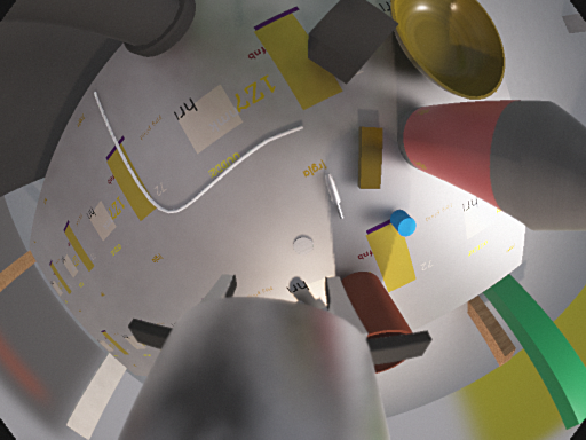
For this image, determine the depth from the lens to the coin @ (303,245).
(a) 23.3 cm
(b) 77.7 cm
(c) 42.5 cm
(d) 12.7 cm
a
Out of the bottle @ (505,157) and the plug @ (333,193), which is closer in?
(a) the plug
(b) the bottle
b
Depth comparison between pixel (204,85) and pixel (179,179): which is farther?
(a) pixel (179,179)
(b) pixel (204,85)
a
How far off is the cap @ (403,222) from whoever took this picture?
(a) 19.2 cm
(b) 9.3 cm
a
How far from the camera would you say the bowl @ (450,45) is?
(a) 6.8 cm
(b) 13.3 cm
b
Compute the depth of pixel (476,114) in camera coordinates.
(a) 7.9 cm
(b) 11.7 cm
a
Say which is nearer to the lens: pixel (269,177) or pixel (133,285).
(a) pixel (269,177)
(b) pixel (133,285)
a
